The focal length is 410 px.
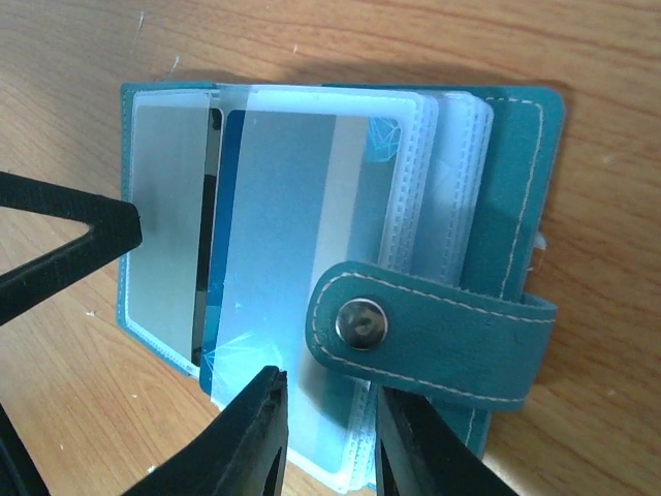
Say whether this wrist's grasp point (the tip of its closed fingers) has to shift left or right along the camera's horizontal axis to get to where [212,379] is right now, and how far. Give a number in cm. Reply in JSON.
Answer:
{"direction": "left", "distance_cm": 3.8}

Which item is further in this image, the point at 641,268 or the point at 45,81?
the point at 45,81

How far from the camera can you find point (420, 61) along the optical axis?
0.10m

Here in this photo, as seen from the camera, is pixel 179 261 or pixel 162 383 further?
pixel 162 383

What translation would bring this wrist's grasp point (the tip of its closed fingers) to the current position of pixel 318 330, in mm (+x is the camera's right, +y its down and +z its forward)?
(-4, -16, -18)

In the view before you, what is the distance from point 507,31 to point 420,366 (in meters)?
0.07

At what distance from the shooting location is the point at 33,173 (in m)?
0.23

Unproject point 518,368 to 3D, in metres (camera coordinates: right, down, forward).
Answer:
(0.034, 0.022, 0.073)

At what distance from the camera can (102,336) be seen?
0.643 ft

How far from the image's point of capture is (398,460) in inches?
2.77

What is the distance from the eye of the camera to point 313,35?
0.11m

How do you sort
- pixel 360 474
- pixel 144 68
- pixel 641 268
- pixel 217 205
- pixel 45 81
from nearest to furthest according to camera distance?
pixel 641 268 < pixel 360 474 < pixel 217 205 < pixel 144 68 < pixel 45 81

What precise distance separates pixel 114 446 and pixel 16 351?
12.7cm

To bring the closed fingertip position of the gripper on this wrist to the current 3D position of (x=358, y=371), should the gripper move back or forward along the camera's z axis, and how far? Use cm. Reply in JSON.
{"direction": "back", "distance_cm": 1.9}

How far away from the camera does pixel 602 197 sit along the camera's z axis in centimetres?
7.7

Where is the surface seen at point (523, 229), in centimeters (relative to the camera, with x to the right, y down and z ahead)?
(3.9, -0.3, 8.1)

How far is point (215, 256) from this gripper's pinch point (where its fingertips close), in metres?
0.05

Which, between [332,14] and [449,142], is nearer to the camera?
[449,142]

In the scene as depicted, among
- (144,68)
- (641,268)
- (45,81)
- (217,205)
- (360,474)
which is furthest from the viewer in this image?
(45,81)

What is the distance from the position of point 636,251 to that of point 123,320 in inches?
6.78

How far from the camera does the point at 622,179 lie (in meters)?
0.07

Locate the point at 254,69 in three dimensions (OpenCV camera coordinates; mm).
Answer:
(-24, -56, 128)

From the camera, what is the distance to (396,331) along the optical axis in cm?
7.4

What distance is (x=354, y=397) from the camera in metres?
0.09

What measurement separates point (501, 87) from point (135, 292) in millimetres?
145

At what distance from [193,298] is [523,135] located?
0.11m

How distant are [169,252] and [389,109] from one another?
0.312ft
